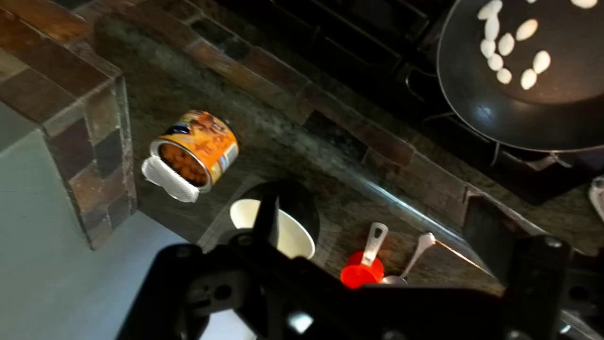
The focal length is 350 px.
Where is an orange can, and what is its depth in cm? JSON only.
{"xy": [207, 142], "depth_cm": 39.5}
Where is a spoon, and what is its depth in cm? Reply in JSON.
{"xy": [417, 253], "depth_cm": 43.2}
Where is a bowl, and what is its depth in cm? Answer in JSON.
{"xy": [297, 238], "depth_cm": 42.7}
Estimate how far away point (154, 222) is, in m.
0.82
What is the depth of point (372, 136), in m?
0.53
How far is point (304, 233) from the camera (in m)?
0.39
